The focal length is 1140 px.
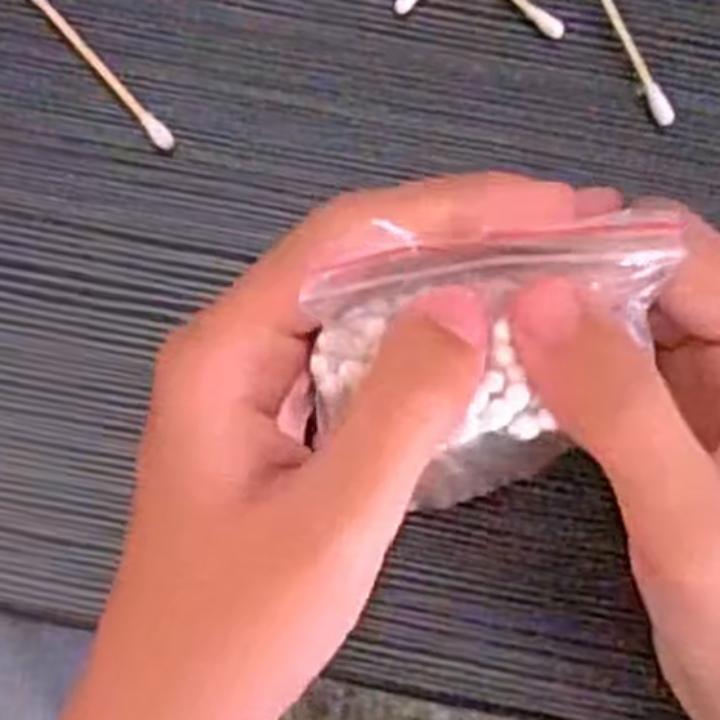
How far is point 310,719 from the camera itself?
0.737 metres

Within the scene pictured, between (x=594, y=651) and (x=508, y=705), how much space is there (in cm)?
2.4

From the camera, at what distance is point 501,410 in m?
0.222

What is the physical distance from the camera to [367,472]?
0.677ft

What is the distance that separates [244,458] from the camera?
0.211 m

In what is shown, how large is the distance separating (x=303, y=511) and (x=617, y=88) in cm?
17.9

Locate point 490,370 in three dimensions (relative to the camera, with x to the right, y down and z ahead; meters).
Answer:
(0.025, 0.002, 0.222)

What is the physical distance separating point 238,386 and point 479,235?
0.177ft

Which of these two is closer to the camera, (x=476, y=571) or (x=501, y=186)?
(x=501, y=186)

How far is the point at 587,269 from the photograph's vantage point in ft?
0.733

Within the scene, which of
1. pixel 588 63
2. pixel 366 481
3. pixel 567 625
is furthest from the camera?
pixel 588 63

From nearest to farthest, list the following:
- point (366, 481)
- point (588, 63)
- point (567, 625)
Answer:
point (366, 481)
point (567, 625)
point (588, 63)

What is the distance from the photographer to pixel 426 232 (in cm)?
21.7

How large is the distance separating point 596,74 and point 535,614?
151 millimetres

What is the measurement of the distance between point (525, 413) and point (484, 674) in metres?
0.085

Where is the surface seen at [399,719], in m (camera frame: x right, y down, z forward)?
(0.024, 0.227, 0.742)

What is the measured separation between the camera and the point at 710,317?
232 millimetres

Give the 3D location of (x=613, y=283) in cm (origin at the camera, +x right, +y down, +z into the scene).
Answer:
(4.9, -1.5, 22.4)

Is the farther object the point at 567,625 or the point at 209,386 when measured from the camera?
the point at 567,625

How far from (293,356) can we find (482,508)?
0.083 m

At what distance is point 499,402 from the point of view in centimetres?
22.2

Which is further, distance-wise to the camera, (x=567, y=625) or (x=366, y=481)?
(x=567, y=625)

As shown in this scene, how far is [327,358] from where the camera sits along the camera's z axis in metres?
0.219
